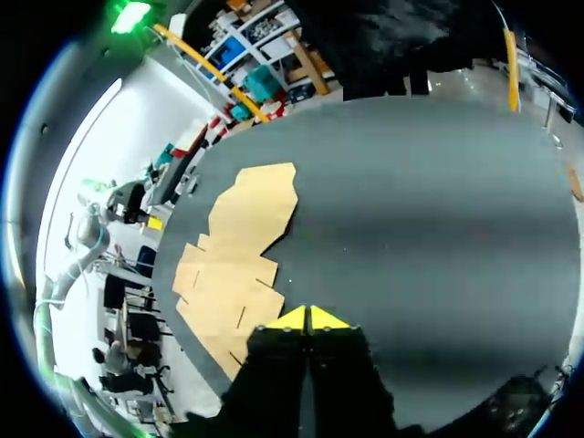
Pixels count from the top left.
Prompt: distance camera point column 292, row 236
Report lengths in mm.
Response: 285 mm.

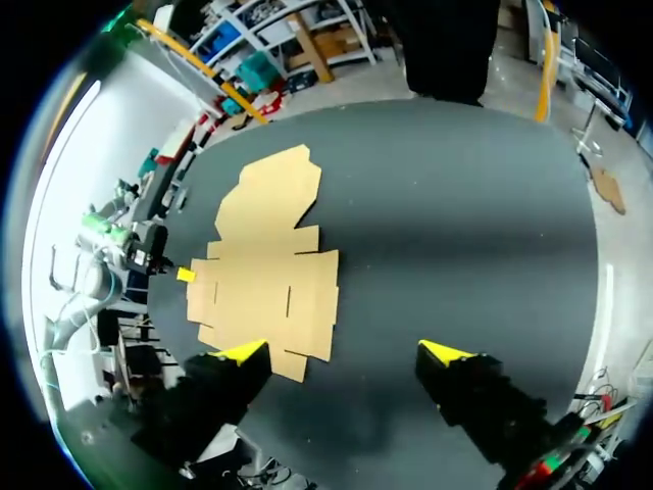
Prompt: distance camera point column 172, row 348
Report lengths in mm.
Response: 425 mm.

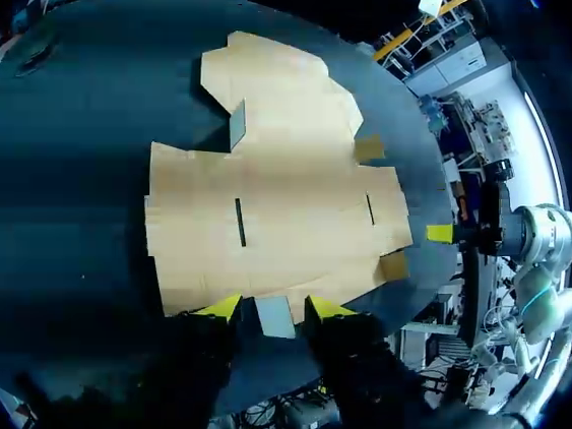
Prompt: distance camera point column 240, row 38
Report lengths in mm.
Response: 236 mm.

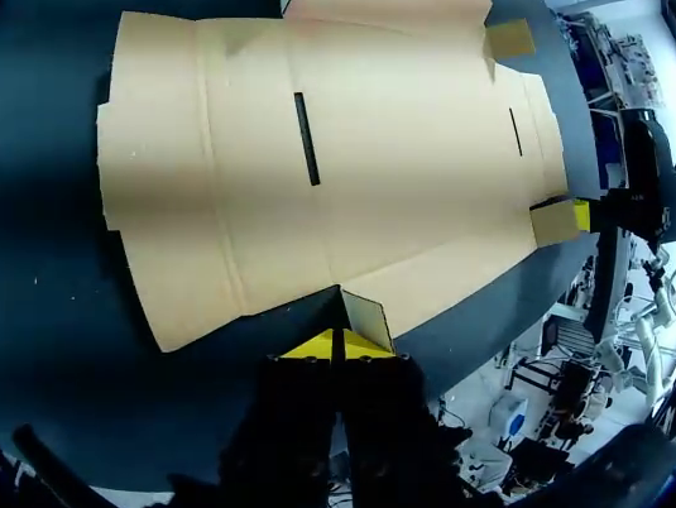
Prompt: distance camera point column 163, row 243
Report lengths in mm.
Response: 91 mm.

